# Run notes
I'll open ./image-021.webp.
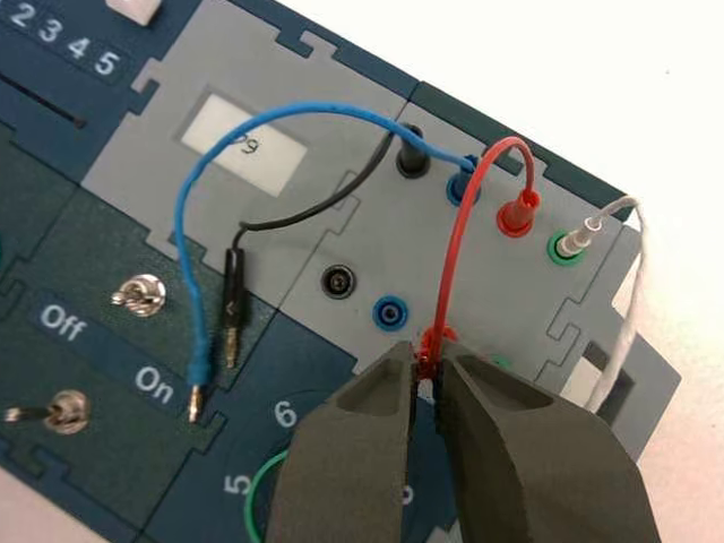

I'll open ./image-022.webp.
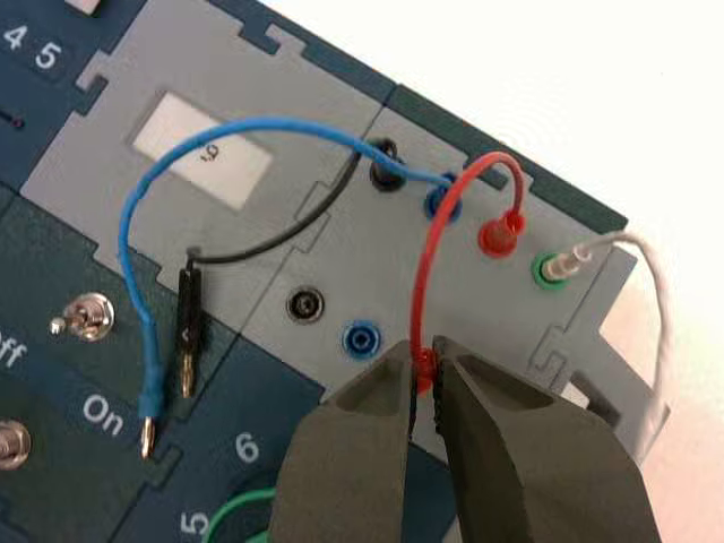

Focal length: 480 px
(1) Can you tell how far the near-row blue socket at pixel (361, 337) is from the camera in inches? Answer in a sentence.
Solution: By my estimate, the near-row blue socket at pixel (361, 337) is 6.9 in from the camera.
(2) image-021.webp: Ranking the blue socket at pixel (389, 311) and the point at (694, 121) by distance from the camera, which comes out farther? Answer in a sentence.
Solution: Out of the blue socket at pixel (389, 311) and the point at (694, 121), the one further from the camera is the point at (694, 121).
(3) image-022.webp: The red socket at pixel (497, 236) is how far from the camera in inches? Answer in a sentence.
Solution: The camera is separated from the red socket at pixel (497, 236) by 6.3 in.
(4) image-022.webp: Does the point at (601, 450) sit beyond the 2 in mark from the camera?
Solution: Yes.
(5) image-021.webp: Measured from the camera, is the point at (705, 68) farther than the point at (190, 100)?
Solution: Yes.
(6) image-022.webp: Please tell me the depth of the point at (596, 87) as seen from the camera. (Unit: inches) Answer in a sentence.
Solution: The point at (596, 87) has a depth from the camera of 10.2 in.
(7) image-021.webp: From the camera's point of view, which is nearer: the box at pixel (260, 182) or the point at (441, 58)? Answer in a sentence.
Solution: When the box at pixel (260, 182) and the point at (441, 58) are compared by distance to the camera, the closer is the box at pixel (260, 182).
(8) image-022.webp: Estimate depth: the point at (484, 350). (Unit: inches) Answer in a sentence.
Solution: The range from the camera to the point at (484, 350) is 6.7 in.
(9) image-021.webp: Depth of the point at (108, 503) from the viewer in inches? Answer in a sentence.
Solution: Measured from the camera, the point at (108, 503) is 7.6 in away.
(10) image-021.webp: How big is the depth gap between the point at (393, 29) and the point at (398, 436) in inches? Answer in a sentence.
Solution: Taking the point at (398, 436) as the reference, the point at (393, 29) is farther away by 8.3 in.
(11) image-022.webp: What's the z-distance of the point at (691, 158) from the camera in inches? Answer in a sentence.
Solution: The z-distance from the camera to the point at (691, 158) is 9.9 in.
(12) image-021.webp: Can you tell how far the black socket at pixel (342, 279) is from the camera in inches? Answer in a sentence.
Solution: The black socket at pixel (342, 279) lies at roughly 7.5 in from the camera.
